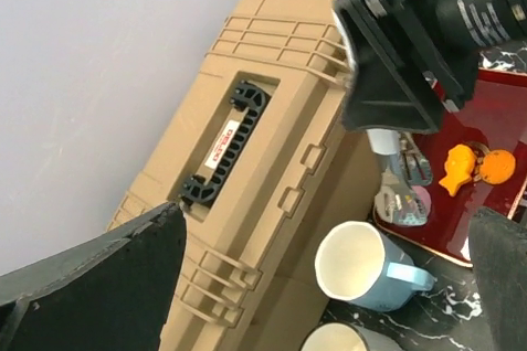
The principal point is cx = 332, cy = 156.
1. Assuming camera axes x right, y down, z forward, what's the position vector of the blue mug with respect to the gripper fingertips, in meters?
(0.039, 0.101, 0.326)
